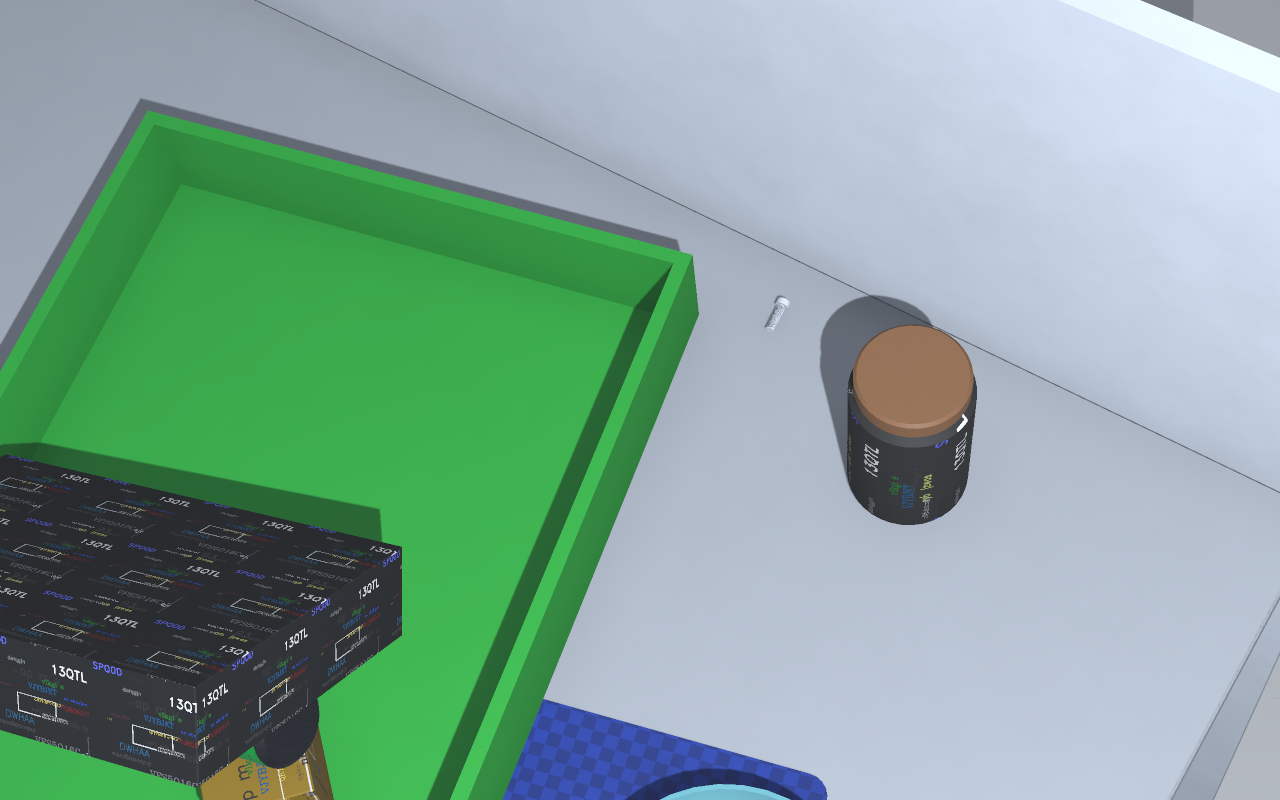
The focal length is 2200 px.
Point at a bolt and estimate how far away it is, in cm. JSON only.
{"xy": [778, 312], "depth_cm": 148.3}
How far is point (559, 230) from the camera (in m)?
1.446
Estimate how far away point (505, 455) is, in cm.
145.0
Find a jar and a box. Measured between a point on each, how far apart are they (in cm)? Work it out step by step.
Jar: at (910, 424), depth ~ 129.3 cm
Box: at (173, 619), depth ~ 117.4 cm
Offset across the image ~ 42.0 cm
Depth offset = 129.3 - 117.4 = 11.9 cm
Distance = sqrt(offset across the image**2 + depth offset**2) = sqrt(42.0**2 + 11.9**2) = 43.7 cm
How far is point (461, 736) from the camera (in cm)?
135.7
